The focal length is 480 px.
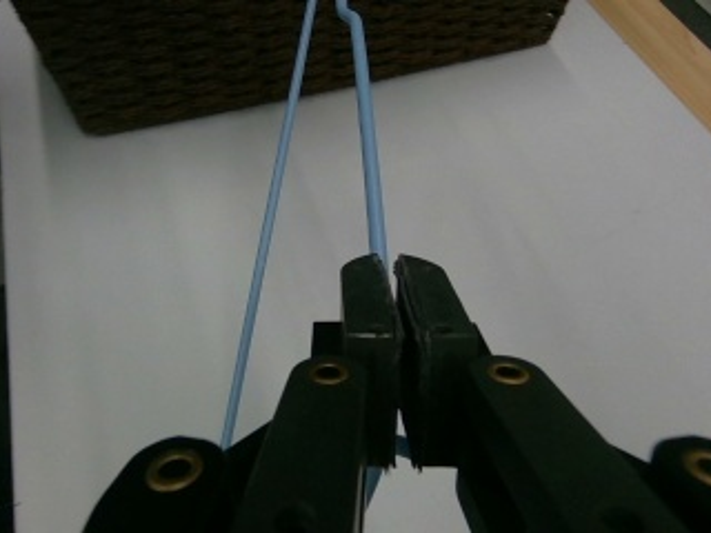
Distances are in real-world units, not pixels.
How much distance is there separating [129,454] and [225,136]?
21.5cm

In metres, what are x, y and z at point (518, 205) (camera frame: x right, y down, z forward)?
(0.109, -0.041, 0.326)

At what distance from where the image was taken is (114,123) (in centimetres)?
32.9

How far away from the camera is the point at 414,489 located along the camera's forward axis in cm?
24.1

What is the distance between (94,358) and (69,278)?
0.184ft

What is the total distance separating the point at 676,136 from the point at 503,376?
37.7 centimetres

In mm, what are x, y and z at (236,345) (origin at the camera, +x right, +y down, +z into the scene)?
(-67, 45, 272)

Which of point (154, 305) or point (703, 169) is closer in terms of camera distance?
point (154, 305)

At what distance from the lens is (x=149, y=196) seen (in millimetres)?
316

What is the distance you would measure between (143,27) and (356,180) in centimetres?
15.9

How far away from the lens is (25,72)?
365mm

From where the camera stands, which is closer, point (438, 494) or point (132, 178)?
point (438, 494)

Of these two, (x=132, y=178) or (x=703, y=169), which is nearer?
(x=132, y=178)

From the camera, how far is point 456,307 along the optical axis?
0.280 ft

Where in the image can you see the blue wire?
(372, 189)

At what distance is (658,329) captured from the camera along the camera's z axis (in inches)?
11.32

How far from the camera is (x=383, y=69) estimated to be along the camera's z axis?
36.1 centimetres

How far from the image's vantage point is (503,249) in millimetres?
309
